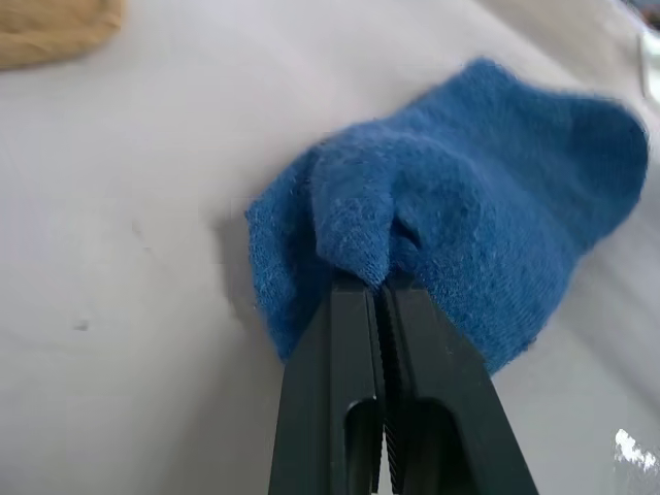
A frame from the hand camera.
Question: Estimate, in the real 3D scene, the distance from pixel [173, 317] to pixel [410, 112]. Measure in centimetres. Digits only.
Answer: 11.9

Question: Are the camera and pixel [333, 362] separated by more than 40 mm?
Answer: yes

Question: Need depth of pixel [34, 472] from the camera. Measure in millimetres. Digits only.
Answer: 65

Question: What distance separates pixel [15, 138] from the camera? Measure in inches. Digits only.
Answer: 3.6

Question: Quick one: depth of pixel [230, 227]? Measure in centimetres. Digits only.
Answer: 10.1

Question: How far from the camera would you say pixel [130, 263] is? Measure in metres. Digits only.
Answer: 0.089

